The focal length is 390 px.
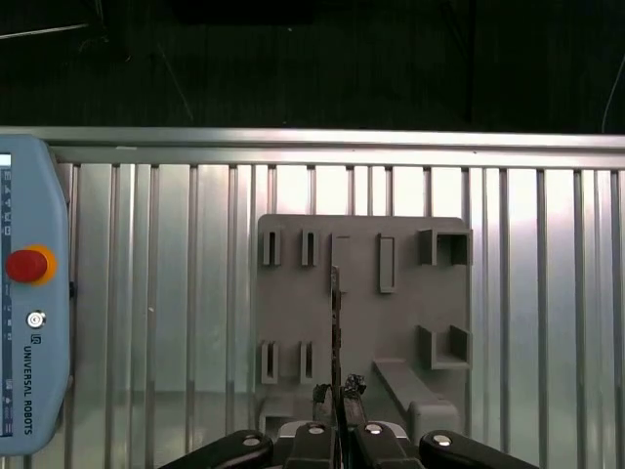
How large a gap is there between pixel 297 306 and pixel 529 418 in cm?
26.2

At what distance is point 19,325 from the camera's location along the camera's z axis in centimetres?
34.9

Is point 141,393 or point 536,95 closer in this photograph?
point 141,393

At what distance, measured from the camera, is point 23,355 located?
348mm

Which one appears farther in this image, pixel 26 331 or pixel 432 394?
pixel 26 331

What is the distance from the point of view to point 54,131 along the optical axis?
1.265 ft

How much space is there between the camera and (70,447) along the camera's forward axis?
1.247 ft

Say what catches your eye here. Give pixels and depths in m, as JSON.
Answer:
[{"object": "pale blue control pendant", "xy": [28, 323], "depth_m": 0.347}, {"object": "red button", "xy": [26, 265], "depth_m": 0.332}]

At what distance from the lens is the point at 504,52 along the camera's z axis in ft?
3.990

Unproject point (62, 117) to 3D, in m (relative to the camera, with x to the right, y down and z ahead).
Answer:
(-0.752, -0.368, 1.156)

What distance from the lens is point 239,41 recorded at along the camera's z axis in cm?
118.2

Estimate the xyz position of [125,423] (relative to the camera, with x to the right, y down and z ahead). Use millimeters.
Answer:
(-185, 183, 381)

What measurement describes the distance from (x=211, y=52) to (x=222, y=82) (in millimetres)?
101

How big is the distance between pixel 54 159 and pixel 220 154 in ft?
0.516

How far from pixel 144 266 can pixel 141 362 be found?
95 millimetres

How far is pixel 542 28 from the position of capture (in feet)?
4.021

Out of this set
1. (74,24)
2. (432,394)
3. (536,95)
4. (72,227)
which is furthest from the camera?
(536,95)

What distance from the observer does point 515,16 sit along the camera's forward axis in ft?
4.019
